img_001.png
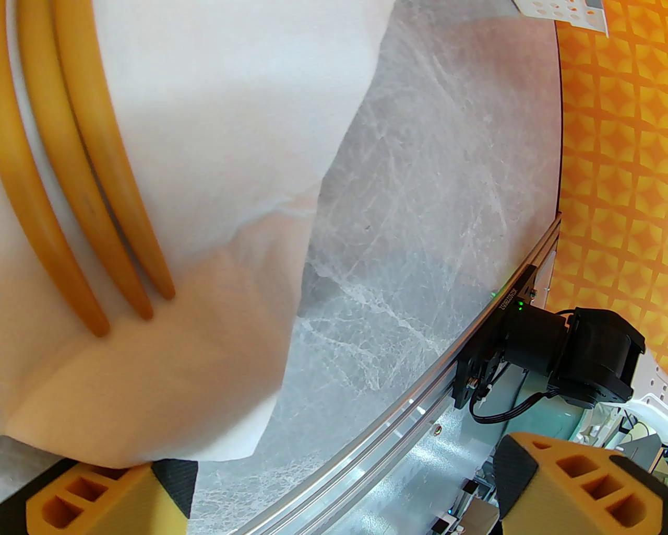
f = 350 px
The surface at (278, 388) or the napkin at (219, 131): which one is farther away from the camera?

The surface at (278, 388).

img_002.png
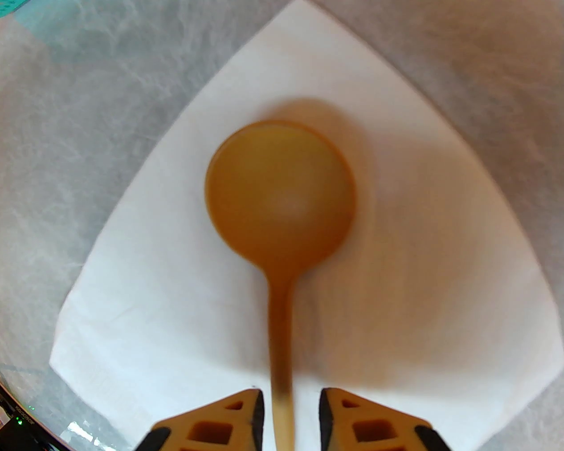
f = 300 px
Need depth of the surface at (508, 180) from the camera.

3.0 in.

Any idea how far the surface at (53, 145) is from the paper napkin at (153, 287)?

3.4 in.

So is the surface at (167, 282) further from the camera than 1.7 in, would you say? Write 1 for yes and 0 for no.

1

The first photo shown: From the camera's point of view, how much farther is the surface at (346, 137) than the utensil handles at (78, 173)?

2.3 in.

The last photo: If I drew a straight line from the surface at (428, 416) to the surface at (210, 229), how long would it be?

4.6 in.

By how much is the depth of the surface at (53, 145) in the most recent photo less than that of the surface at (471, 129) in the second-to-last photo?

2.7 in.

